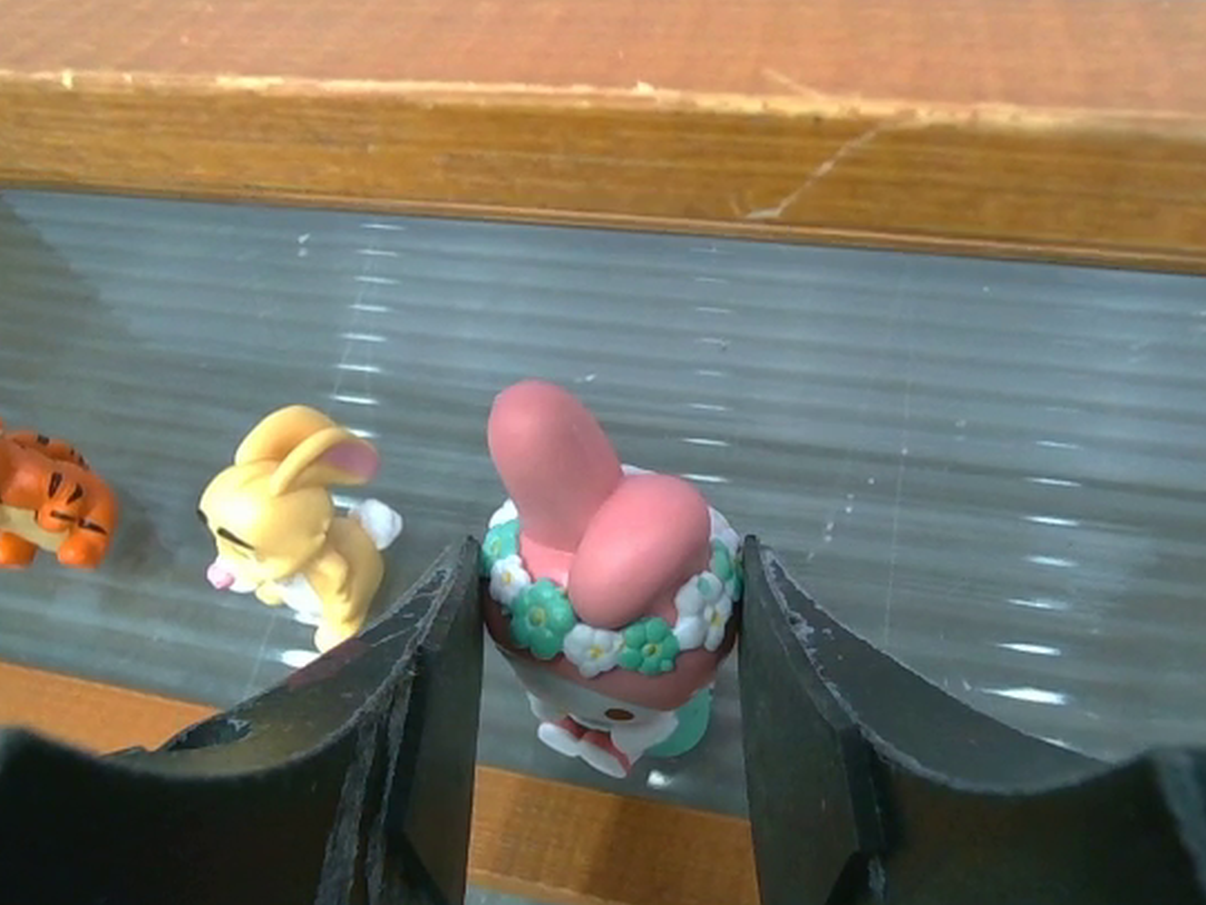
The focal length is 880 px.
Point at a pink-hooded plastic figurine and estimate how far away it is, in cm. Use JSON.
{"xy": [607, 556], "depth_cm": 11.8}
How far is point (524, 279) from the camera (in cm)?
26.0
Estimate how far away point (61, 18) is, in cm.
7.1
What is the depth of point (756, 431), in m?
0.224
